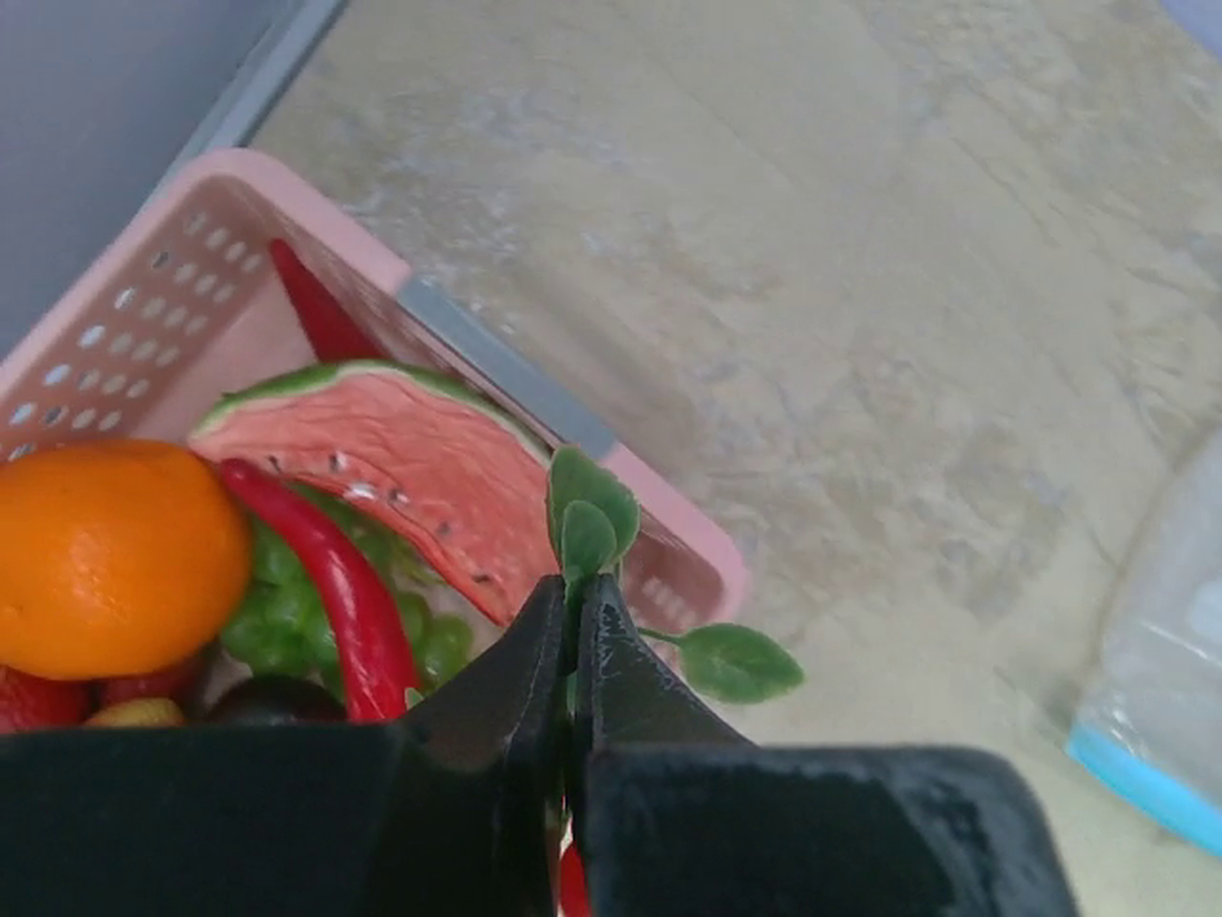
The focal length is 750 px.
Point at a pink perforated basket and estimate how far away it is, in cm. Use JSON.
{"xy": [176, 319], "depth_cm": 24.7}
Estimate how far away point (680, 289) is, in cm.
31.7
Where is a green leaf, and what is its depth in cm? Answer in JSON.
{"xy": [575, 476], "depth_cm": 15.3}
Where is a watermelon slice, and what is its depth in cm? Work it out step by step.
Location: (401, 440)
Opposite edges: (367, 512), (444, 376)
Span in the image = √((444 - 367)² + (512 - 376)²) = 156 px
Actual span ≈ 5.3 cm
Depth = focal length × actual span / span in the image = 750 × 5.3 / 156 = 25.5 cm
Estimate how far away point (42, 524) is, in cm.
19.9
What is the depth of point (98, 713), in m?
0.23
